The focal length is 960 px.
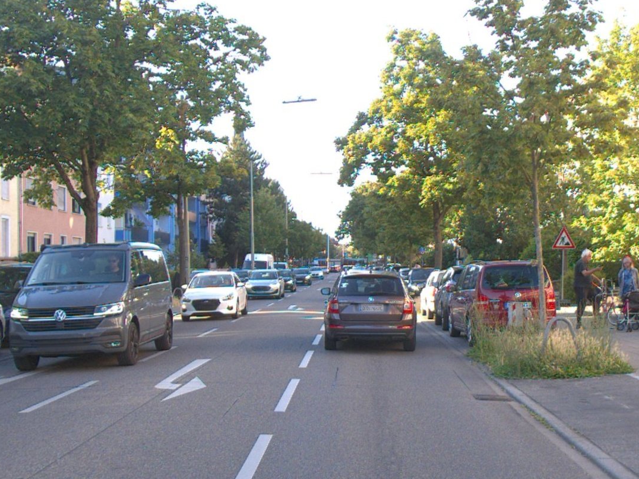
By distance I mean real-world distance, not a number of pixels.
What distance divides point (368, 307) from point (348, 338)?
0.64 metres

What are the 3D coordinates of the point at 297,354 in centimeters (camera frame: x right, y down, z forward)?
(-38, 195, 1696)

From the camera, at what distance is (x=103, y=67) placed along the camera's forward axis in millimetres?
22712

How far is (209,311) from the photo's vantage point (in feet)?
100.0

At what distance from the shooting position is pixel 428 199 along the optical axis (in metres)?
33.6

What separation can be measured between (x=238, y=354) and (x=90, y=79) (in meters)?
8.95

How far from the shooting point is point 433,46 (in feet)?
54.3

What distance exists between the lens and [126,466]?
24.0 feet

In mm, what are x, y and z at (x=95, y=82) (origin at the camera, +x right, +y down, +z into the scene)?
(-5237, -3497, 22866)

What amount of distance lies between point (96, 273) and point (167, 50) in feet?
26.2

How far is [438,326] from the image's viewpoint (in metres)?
25.2

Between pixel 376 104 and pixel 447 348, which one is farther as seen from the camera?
pixel 376 104

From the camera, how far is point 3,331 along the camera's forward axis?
745 inches

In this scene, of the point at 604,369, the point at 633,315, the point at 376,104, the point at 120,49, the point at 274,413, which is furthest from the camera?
the point at 376,104

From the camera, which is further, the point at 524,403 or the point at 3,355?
the point at 3,355

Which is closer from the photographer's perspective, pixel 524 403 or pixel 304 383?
pixel 524 403

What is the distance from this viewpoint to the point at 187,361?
15.7 m

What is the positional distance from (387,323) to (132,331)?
438cm

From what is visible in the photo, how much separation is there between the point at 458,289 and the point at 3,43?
503 inches

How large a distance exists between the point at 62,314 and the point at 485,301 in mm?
7910

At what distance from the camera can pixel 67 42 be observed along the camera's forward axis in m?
22.0

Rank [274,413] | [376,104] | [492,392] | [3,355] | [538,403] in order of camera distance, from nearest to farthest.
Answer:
[274,413]
[538,403]
[492,392]
[3,355]
[376,104]

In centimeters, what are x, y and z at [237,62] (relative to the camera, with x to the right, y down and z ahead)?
(-230, -476, 2731)
